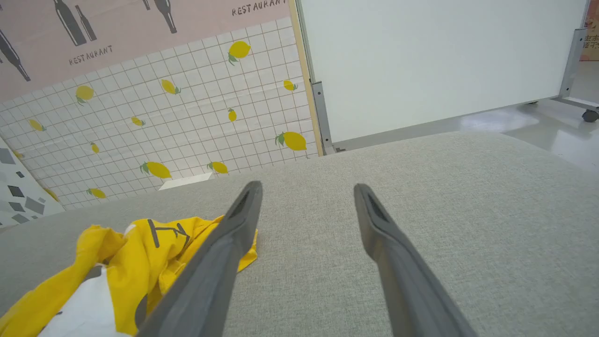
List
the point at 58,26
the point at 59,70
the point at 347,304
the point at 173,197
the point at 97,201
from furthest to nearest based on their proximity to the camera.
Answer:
the point at 97,201 → the point at 59,70 → the point at 58,26 → the point at 173,197 → the point at 347,304

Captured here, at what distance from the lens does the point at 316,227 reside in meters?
0.251

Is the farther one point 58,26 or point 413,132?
point 413,132

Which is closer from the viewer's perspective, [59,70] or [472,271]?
[472,271]

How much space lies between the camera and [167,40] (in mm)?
727

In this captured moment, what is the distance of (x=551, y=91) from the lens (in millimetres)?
998

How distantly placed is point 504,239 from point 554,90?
1.325 meters

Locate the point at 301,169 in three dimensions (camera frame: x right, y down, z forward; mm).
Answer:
(2, 3, 384)

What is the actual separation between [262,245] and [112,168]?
3.396 ft

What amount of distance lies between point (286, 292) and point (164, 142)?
35.44 inches

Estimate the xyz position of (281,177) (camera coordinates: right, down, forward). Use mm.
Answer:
(-29, 15, 372)

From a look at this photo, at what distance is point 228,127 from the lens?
0.874 meters

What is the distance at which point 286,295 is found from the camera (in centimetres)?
19.1

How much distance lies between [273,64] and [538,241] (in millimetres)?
767

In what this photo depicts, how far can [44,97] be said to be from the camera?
0.796 m

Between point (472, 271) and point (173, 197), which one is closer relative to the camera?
point (472, 271)

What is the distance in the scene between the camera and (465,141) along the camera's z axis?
368 millimetres

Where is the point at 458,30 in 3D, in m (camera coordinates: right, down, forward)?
(0.618, -0.538, 0.881)

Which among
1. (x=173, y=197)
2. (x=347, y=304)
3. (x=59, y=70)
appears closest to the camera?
(x=347, y=304)

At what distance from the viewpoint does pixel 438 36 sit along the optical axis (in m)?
0.890

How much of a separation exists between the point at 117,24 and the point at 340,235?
3.056 feet

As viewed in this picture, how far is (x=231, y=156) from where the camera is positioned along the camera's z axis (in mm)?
933

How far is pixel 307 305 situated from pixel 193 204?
24.9 cm
